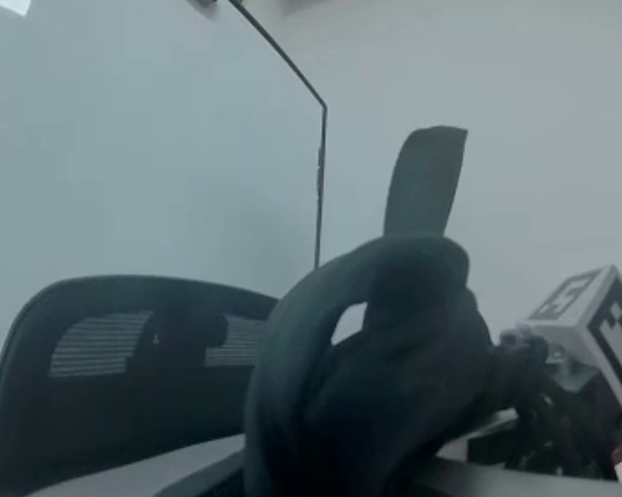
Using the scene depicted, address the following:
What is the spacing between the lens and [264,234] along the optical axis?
21.50 inches

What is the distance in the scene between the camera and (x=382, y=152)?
0.897 meters

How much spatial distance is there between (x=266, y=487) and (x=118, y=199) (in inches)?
13.60

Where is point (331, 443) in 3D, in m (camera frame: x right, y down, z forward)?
(0.007, 0.058, 0.069)

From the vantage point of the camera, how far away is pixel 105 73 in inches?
10.71

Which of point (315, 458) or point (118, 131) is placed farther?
point (118, 131)

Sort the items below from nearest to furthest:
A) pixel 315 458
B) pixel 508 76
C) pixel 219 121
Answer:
pixel 315 458 → pixel 219 121 → pixel 508 76

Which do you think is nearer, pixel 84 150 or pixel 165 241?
pixel 84 150

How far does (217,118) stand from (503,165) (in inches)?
30.50

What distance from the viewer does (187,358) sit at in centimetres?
23.7

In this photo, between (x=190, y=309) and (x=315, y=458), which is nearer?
(x=315, y=458)

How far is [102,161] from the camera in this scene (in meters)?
0.274

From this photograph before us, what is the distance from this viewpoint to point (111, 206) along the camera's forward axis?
28.3cm

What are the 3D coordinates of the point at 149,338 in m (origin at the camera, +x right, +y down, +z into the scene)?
(-0.144, 0.076, 0.209)

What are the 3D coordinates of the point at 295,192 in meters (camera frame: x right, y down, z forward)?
(-0.036, -0.135, 0.659)

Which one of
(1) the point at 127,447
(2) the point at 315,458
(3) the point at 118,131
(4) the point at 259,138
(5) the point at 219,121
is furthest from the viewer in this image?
(4) the point at 259,138

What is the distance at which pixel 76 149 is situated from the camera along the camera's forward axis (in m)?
0.247

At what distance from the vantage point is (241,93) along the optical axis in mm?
502

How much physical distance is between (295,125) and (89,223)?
54.0 centimetres

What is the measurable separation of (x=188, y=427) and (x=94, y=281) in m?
0.168

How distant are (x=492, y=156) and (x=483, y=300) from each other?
434 mm

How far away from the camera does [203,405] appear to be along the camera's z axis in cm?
23.9

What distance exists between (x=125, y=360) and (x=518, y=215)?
90.6 cm
